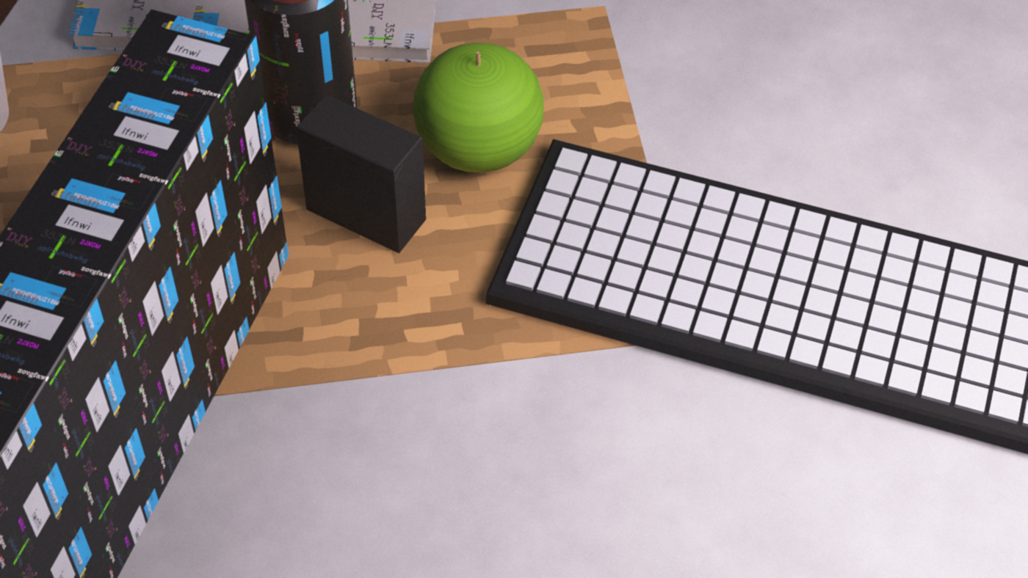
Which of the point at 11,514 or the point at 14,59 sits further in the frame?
the point at 14,59

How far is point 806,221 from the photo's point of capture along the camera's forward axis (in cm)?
103.8

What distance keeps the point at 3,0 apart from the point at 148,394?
157.3 cm

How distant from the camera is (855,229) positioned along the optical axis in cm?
103.8

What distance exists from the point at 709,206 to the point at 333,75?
24.3 cm

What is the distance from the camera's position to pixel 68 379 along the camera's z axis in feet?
2.56

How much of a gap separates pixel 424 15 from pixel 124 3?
20.2 centimetres

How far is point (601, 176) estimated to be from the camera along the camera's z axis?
3.469 feet

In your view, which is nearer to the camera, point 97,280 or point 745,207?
point 97,280

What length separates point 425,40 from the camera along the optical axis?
3.711ft

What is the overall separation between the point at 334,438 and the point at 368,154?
0.16m

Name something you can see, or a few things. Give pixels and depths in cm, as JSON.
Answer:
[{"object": "box", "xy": [362, 172], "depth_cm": 99.6}]

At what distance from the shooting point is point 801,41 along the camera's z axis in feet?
3.79

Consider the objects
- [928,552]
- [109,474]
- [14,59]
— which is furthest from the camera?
[14,59]

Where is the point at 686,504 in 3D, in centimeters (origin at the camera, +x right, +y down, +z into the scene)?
(9.5, 11.8, 93.9)

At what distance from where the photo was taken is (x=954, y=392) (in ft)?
3.17

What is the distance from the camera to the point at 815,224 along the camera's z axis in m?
1.04

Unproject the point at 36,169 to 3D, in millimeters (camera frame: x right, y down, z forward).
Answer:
(-301, -76, 1077)
